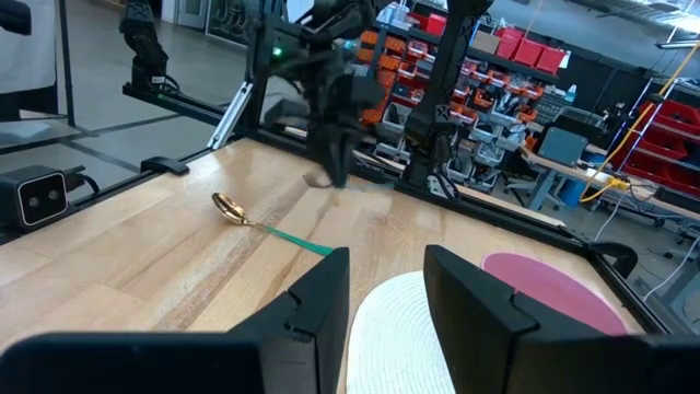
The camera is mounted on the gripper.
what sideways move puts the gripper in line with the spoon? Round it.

6 inches to the left

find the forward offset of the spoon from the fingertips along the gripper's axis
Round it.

roughly 12 inches

